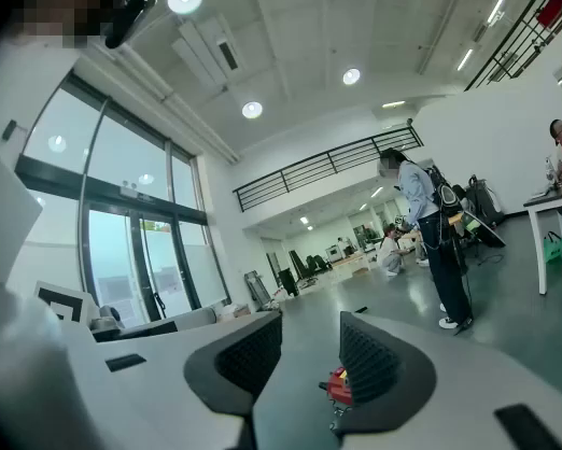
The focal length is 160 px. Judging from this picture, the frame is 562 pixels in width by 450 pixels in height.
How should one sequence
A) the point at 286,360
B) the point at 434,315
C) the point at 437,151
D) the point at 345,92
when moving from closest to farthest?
the point at 434,315, the point at 286,360, the point at 437,151, the point at 345,92

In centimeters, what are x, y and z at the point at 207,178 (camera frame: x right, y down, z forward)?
(-181.1, -113.6, 384.5)

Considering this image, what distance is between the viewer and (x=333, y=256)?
4.38 meters

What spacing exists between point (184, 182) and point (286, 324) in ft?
12.63

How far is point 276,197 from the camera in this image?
14.270ft

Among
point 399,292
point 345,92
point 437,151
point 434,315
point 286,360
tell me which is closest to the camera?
point 434,315

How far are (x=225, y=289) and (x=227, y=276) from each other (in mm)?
289

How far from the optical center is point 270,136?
5028mm

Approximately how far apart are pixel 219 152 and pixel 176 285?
12.273 ft

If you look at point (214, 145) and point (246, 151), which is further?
point (246, 151)

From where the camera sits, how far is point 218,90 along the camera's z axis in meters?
3.37

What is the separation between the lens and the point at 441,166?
3043mm

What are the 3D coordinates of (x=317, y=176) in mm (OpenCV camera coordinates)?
(973, -1367, 4343)

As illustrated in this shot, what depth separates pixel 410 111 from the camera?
4.06 m

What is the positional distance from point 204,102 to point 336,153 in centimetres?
377.9

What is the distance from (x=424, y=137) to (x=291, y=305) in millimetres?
5892

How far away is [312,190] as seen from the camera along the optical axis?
415.2 centimetres

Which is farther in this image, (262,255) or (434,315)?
(262,255)

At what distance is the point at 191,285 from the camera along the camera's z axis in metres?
2.56

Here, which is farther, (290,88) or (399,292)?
(290,88)

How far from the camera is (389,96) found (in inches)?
151.77

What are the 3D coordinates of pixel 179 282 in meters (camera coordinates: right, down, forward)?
(-1.757, 0.950, 2.532)

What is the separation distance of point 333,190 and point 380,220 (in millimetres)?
3407
